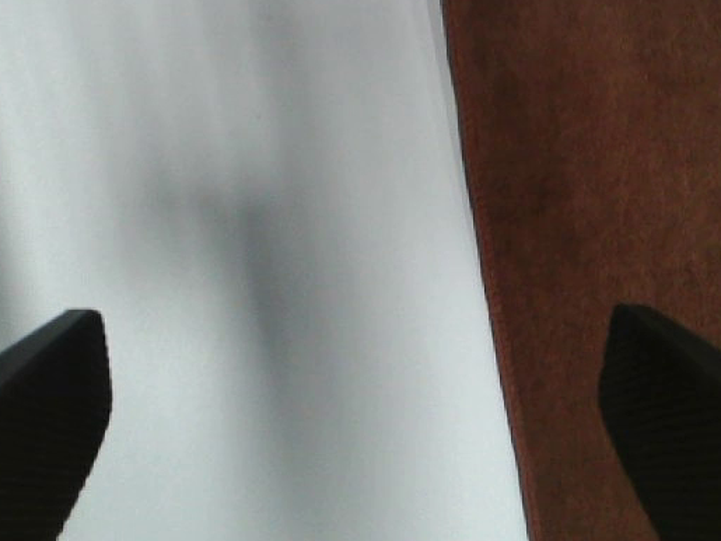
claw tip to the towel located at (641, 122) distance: 160 mm
